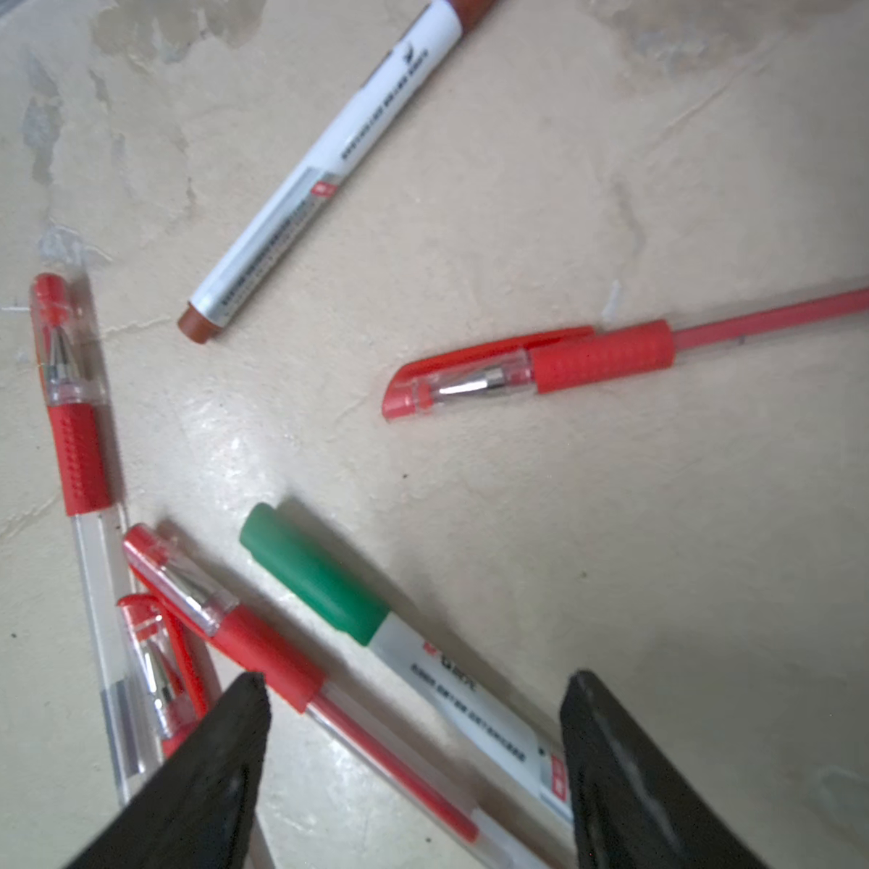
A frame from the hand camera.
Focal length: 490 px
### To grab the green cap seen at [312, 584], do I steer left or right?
left

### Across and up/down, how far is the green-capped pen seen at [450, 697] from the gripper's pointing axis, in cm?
0.8 cm right / 2.1 cm down

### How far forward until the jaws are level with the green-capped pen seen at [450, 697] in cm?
1.8 cm

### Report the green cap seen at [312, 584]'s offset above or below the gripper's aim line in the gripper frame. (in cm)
0.1 cm up

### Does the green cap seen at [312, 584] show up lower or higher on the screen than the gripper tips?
higher

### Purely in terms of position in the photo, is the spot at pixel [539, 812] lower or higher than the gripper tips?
lower

